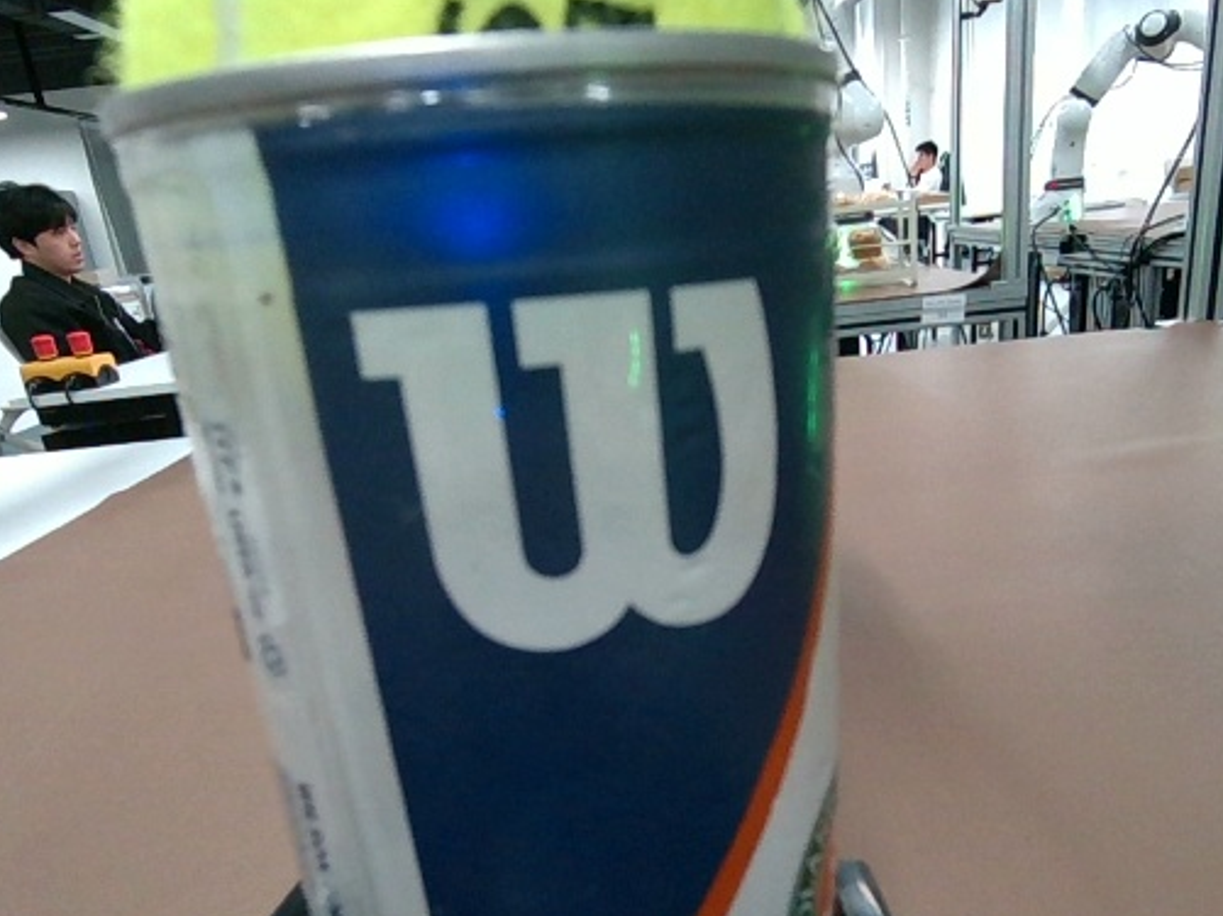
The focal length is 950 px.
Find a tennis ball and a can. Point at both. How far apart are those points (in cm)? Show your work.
Tennis ball: at (189, 23), depth: about 7.3 cm
Can: at (491, 289), depth: about 7.5 cm
Offset across the image: about 3.1 cm
Depth offset = 7.5 - 7.3 = 0.2 cm
Total distance = sqrt(offset across the image^2 + depth offset^2) = sqrt(3.1^2 + 0.2^2) = 3.1 cm
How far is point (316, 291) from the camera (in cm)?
7.5
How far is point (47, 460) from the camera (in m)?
1.084
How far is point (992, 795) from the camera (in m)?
0.325
